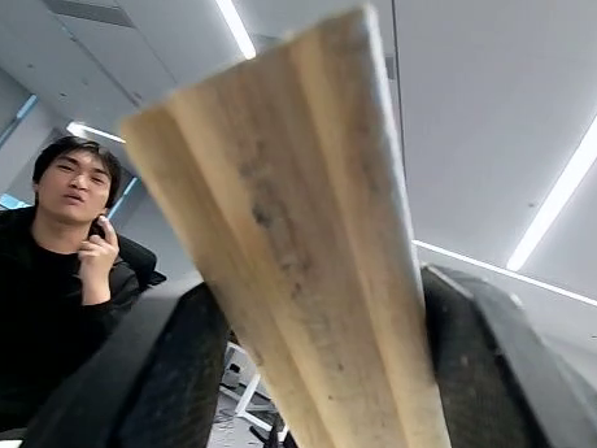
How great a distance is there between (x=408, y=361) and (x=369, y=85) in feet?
0.18

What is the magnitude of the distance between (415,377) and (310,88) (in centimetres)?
6.3

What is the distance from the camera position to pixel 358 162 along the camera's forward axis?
0.219 feet

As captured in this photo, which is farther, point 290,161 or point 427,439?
point 427,439

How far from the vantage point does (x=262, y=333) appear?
8.2 cm

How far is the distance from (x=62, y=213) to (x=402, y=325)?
3.408 ft

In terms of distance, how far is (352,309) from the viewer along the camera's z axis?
2.99 inches

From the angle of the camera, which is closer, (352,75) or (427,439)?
(352,75)

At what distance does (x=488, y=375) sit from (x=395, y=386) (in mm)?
29

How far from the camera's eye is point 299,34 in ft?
0.20

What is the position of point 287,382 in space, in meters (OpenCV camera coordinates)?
(-0.002, 0.035, 0.086)

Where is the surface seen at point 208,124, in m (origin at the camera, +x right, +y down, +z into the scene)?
(-0.015, -0.016, 0.066)

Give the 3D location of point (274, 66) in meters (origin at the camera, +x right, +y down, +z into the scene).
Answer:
(-0.004, -0.024, 0.062)

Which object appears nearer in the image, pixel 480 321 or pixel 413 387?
pixel 480 321

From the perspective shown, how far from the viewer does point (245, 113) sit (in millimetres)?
65

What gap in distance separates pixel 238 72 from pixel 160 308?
0.145ft

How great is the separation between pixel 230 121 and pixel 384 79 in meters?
0.03

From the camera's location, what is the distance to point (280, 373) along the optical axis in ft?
0.28

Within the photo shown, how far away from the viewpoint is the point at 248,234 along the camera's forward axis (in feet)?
0.24

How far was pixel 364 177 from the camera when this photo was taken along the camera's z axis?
68 millimetres

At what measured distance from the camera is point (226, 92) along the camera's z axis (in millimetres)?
64
